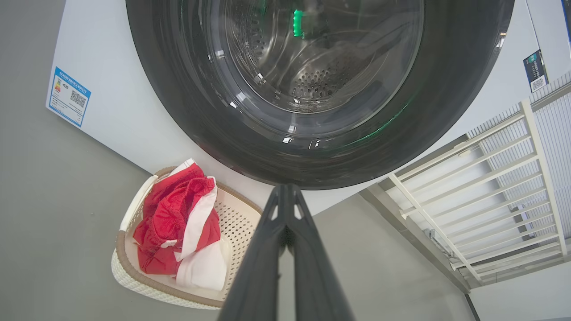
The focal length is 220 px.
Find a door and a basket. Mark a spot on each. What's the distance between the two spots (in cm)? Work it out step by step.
Door: pixel (445, 112), depth ≈ 29.9 cm
Basket: pixel (241, 213), depth ≈ 52.1 cm
Difference in the image plane ≈ 38.8 cm
Depth difference = 52.1 - 29.9 = 22.2 cm
Distance = sqrt(difference in the image plane^2 + depth difference^2) = sqrt(38.8^2 + 22.2^2) = 44.7 cm
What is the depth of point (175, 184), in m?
0.395
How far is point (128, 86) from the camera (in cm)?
36.8
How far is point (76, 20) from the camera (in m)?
0.310
